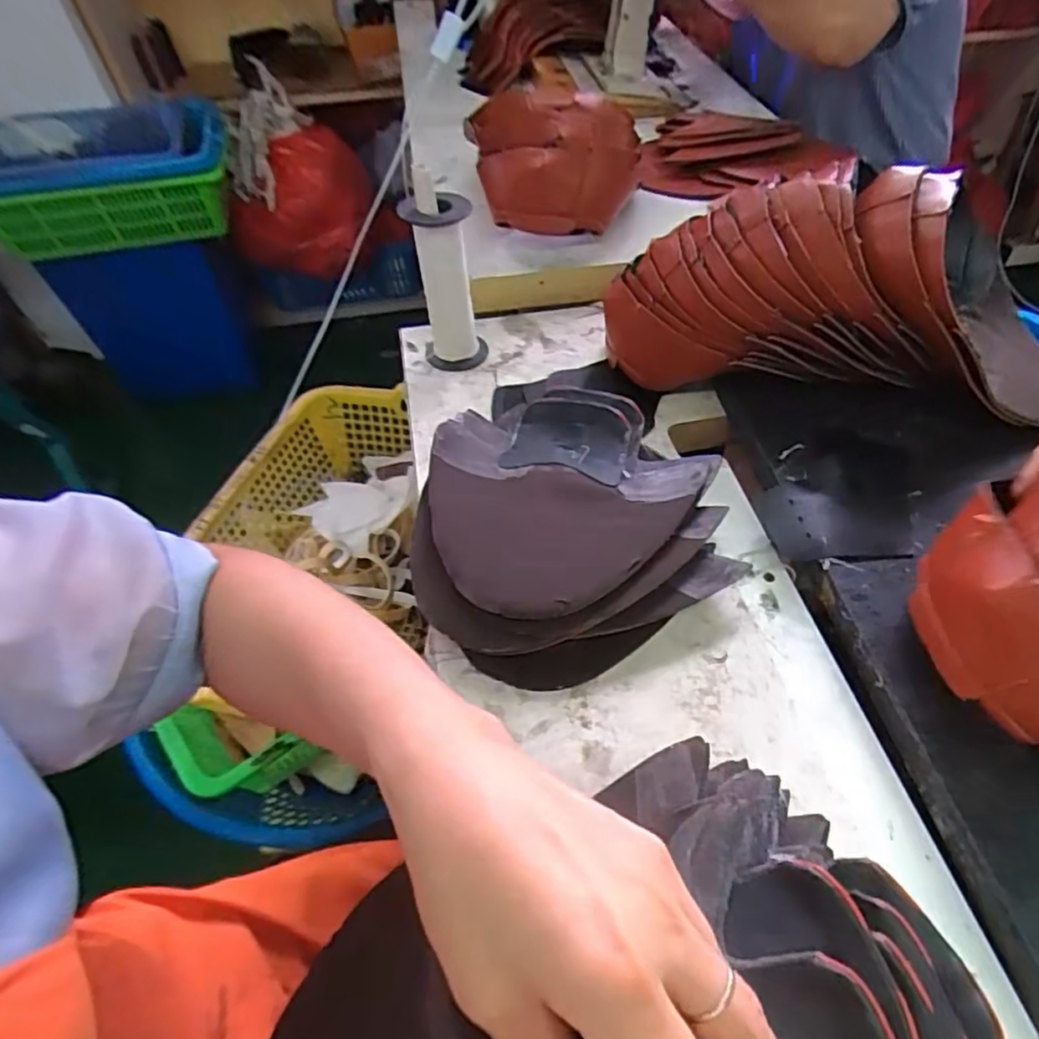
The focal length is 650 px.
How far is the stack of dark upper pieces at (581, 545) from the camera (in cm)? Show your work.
Edges: (448, 637), (716, 455)
Real size ≈ 22.9 cm
Size in the image = √((716 − 448)² + (637 − 455)²) = 324 px
Distance from the camera = focal length × real size ÷ size in the image = 650 × 22.9 ÷ 324 = 45.9 cm
